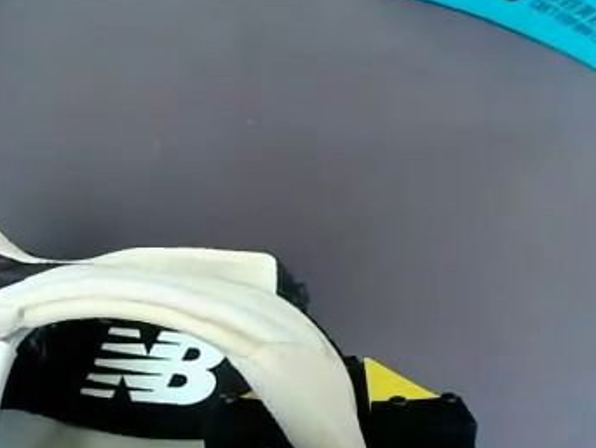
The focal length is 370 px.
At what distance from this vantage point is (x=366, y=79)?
0.271 metres

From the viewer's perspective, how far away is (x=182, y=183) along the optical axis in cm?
24.5

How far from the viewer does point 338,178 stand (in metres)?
0.263

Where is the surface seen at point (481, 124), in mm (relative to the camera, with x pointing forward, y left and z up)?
(287, -160, 89)

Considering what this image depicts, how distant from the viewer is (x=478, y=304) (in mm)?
276

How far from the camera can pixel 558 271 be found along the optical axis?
294 mm

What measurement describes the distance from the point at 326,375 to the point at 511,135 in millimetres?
308

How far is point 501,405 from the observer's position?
10.86 inches

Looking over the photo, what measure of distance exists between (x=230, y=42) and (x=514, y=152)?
265 millimetres

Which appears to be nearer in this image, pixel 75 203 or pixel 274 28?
pixel 75 203

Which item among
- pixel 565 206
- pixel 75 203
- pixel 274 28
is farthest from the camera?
pixel 565 206

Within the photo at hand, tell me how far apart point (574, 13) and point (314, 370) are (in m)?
0.391

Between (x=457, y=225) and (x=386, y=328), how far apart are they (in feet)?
0.331

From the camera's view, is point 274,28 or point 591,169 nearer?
point 274,28

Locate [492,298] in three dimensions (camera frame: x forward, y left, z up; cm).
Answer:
(27.9, -16.5, -6.5)

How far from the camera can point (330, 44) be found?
26.8cm

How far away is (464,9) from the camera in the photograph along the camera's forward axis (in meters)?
0.286

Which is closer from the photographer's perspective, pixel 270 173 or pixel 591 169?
pixel 270 173

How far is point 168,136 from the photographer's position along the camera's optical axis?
9.65 inches

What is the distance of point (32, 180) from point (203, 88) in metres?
0.151

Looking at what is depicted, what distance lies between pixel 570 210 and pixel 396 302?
0.725 ft

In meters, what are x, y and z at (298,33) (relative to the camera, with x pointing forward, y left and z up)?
(0.264, 0.003, 0.150)

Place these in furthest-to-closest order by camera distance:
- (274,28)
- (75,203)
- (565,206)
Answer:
(565,206), (274,28), (75,203)
